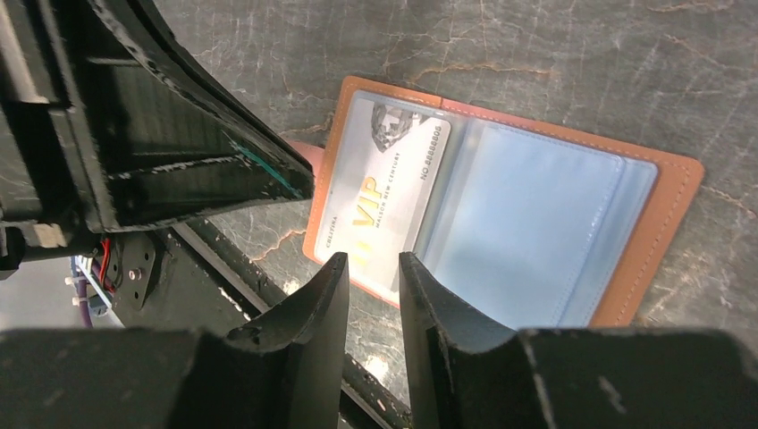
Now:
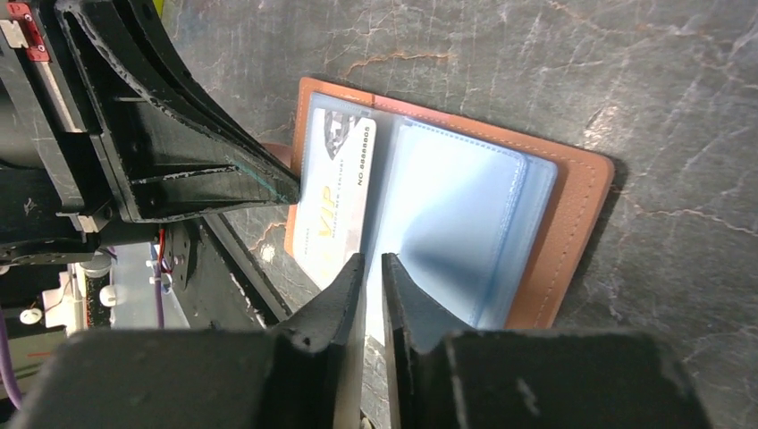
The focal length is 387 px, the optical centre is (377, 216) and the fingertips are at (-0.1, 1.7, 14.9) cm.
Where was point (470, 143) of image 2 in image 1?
[572, 149]
